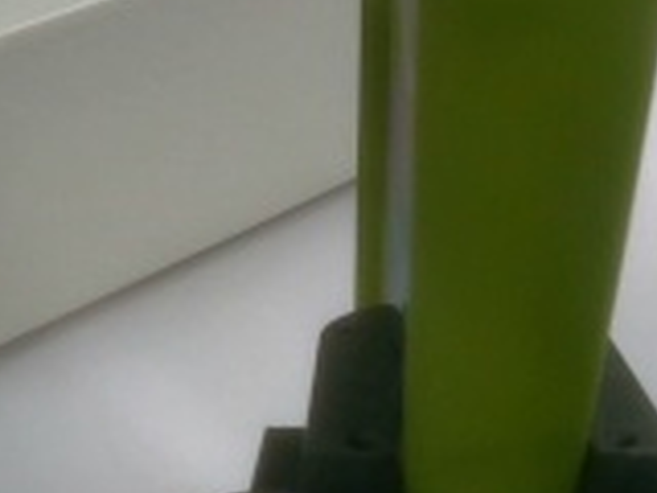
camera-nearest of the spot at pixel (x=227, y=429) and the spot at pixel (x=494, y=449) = The spot at pixel (x=494, y=449)
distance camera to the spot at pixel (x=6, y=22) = 13 in
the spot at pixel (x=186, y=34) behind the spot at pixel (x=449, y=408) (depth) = 7 in
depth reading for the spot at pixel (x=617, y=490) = 3 in
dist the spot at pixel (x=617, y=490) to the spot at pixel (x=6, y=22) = 12 in
